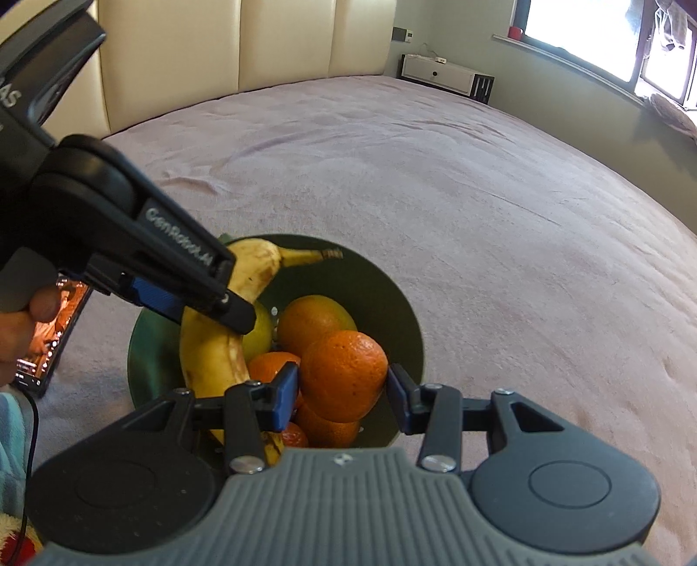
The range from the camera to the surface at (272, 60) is 929 mm.
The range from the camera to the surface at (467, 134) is 813 mm.
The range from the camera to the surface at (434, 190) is 525 mm.
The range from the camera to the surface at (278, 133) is 654 mm.
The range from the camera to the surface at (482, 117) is 1033 mm.
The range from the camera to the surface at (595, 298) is 374 mm.
